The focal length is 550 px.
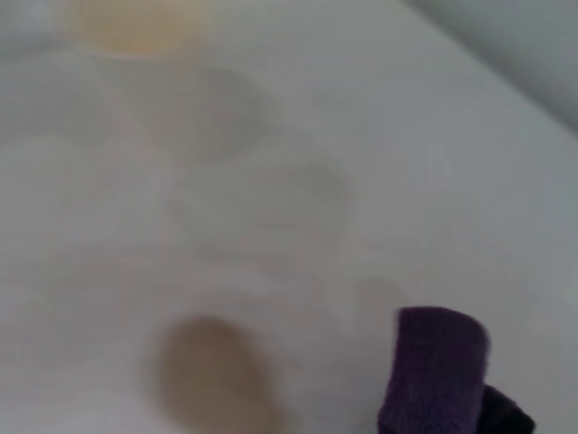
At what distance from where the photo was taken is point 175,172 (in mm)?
297

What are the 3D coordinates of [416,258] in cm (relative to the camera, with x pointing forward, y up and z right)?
(27.9, -2.0, 6.2)

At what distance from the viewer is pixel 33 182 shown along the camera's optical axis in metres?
0.28

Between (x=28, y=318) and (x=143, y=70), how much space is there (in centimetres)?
16.5

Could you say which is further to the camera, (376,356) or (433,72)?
(433,72)

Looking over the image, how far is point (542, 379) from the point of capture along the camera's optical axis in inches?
9.79

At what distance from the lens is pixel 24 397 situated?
0.23 meters

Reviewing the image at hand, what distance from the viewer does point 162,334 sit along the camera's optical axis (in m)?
0.24

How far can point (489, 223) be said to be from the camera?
296 mm

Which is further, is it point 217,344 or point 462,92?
point 462,92

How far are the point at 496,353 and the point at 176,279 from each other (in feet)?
0.50

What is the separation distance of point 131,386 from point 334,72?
0.744 feet

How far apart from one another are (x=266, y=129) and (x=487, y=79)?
6.19 inches

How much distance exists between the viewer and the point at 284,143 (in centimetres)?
31.6

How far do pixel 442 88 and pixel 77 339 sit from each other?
26.2cm

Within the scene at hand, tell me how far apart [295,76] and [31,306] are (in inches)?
8.00

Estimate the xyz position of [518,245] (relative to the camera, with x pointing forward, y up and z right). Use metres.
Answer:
(0.290, -0.014, 0.118)

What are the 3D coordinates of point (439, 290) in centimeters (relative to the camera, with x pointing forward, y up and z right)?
(27.0, -3.6, 7.1)

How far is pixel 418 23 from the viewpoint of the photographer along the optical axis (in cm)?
39.5

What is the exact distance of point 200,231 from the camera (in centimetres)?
27.7

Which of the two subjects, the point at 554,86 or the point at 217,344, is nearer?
the point at 217,344
